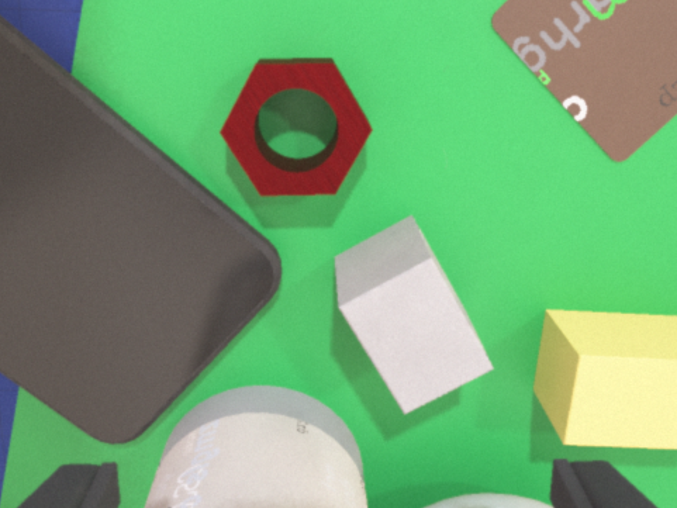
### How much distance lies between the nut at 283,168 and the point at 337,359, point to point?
6.3 centimetres.

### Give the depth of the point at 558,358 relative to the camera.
20.3 centimetres.

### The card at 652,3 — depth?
18.6 centimetres.

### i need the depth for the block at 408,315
17.4 centimetres.

